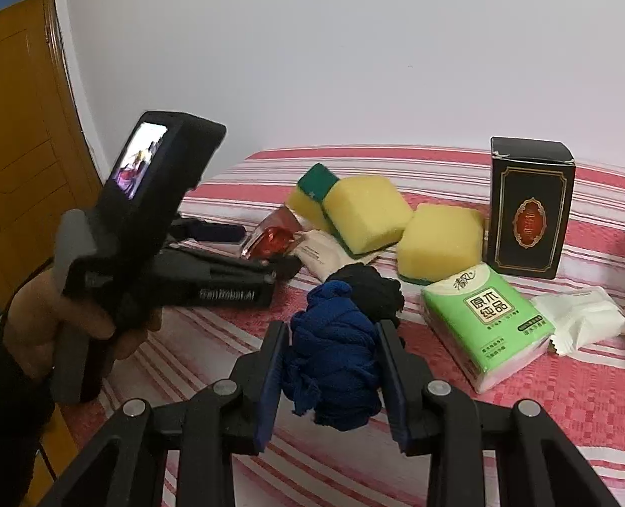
Question: The green tissue pack is how far from the camera in millimeters? A rough figure will do.
Answer: 144

Question: Is a white wrapped packet in the frame?
Answer: Yep.

Question: Is a red emblem visible?
Answer: Yep.

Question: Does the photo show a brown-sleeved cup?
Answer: Nope.

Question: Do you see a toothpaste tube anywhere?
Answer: Nope.

Question: Is there a black balled-up cloth in this image?
Answer: Yep.

